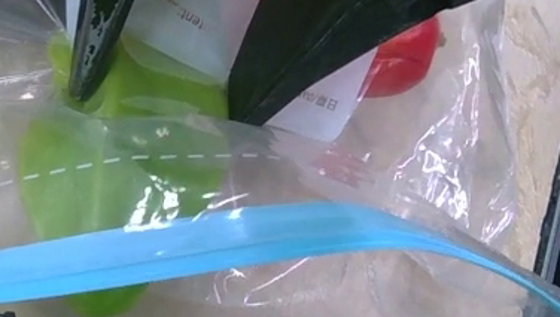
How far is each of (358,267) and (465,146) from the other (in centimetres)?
8.5

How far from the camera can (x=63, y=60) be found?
17.9 centimetres

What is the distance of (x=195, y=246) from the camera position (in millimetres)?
120

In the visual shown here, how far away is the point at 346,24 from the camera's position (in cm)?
14.5

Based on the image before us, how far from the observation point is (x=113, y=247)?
0.393 feet

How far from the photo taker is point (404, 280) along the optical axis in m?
0.25

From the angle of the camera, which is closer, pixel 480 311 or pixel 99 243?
pixel 99 243

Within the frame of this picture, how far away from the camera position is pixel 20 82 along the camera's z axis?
20.9 centimetres

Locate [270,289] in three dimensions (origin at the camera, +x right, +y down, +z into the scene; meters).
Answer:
(-0.004, 0.045, 0.220)

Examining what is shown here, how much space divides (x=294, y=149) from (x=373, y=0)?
2.57 inches

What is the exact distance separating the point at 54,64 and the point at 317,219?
10.3 cm

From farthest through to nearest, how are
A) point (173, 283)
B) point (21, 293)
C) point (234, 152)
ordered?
point (173, 283), point (234, 152), point (21, 293)

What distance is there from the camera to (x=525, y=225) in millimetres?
287

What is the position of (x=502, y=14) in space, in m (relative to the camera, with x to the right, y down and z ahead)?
(0.109, -0.071, 0.349)

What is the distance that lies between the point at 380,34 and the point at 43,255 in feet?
0.28

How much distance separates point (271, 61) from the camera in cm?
16.8

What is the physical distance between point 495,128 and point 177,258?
223 millimetres

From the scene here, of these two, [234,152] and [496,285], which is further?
[496,285]

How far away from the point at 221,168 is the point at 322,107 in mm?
55

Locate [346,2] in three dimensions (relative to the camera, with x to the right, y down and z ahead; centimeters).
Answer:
(1.3, -3.2, 14.0)

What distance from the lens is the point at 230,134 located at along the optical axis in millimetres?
171

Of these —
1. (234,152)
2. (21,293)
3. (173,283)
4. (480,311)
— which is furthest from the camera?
(480,311)
